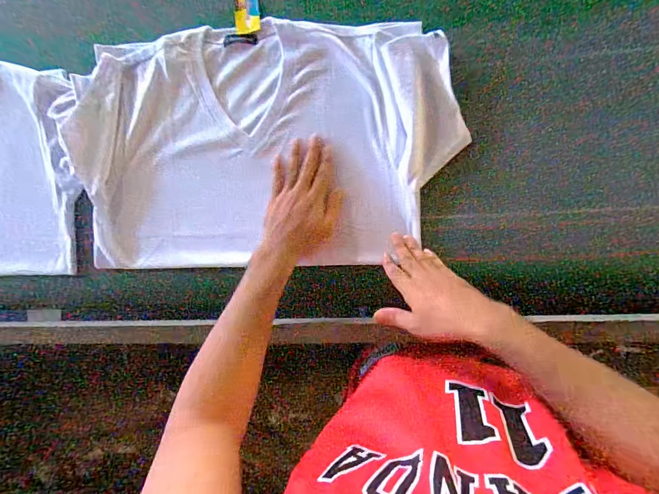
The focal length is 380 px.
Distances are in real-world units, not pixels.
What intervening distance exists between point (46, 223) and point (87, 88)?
1.070ft

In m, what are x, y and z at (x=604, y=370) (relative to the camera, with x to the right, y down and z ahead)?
(0.275, 0.124, 0.372)

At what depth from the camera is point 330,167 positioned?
564mm

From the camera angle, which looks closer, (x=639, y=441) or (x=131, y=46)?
(x=639, y=441)

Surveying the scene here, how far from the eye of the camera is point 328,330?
0.52 metres

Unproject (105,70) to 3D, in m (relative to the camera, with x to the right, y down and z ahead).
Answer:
(-0.351, -0.278, 0.594)

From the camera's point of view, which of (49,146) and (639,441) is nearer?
(639,441)

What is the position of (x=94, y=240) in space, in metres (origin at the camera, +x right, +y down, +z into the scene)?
(-0.380, -0.011, 0.609)

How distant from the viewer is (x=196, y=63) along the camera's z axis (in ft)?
1.92

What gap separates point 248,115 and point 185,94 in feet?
0.35

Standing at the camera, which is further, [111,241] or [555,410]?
[111,241]

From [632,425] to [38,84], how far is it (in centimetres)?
90.4

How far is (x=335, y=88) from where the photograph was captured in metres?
0.57

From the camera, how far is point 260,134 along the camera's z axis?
1.912 feet

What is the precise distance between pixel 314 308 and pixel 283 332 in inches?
2.12

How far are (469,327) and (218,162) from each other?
0.43 meters

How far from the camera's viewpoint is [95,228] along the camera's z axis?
0.61m

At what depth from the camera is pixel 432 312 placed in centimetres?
45.3

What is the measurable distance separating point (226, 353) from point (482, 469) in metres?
0.30

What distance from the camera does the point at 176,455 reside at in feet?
1.14

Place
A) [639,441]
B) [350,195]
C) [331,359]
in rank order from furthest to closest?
[350,195] > [331,359] > [639,441]

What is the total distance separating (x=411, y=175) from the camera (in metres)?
0.55

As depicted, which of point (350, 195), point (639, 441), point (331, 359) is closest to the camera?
point (639, 441)
